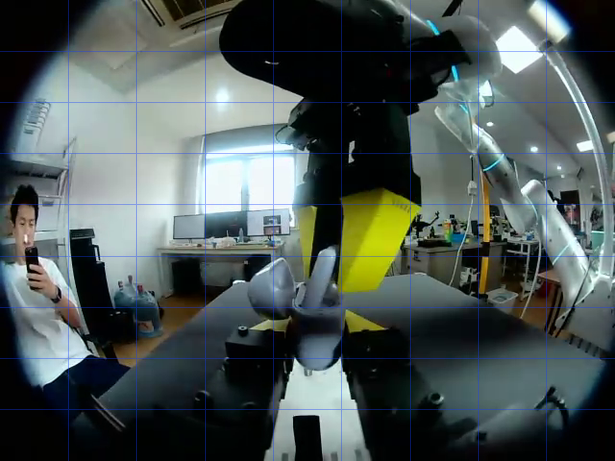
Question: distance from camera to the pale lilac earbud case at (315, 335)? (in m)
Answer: 0.07 meters, roughly.

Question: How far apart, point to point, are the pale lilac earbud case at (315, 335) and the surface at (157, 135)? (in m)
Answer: About 3.30 meters, straight-line.

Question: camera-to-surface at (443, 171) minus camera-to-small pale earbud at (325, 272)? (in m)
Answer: 2.65 meters farther.

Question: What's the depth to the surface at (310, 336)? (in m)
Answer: Estimated at 0.07 meters.

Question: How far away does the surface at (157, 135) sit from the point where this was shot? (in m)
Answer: It's about 1.95 meters away.

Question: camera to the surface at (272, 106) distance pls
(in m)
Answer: The camera is 2.30 meters from the surface at (272, 106).

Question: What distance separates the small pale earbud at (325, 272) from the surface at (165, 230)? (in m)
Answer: roughly 3.21 meters

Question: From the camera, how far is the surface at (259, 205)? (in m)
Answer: The surface at (259, 205) sits about 2.99 meters away.

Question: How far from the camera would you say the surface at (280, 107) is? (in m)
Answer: Roughly 2.34 meters.

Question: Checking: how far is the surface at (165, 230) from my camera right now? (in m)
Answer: Close to 2.38 meters.

